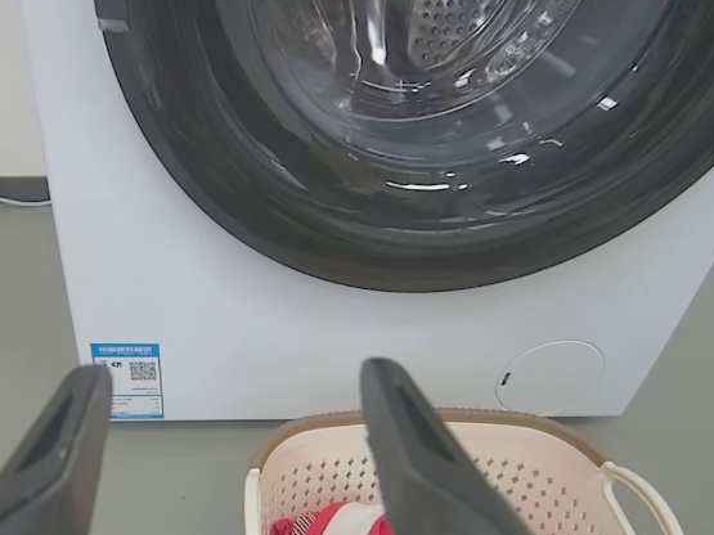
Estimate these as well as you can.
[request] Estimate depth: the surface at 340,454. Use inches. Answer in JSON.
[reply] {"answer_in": 22.1}
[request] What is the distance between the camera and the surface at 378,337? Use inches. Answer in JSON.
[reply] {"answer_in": 25.0}
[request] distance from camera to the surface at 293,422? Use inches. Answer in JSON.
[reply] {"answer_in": 20.6}
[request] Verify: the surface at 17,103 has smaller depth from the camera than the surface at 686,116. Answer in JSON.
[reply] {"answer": false}
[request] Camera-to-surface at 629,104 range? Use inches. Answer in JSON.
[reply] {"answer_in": 20.1}
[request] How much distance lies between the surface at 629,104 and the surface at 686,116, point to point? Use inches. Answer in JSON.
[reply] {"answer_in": 1.6}
